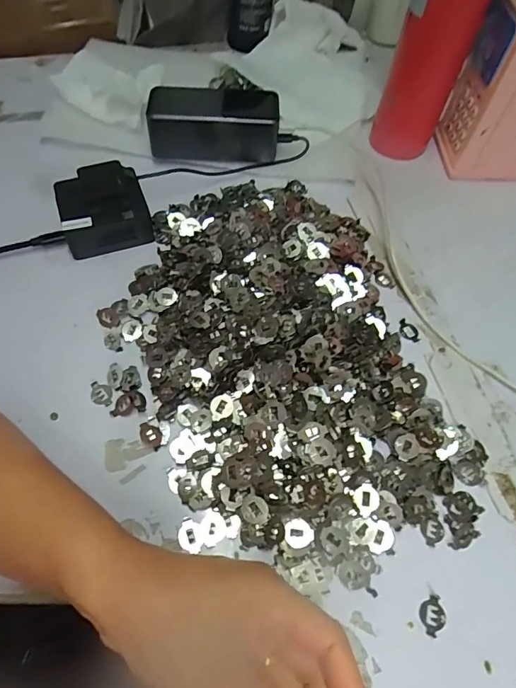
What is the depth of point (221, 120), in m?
0.435
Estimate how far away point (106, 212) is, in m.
0.391
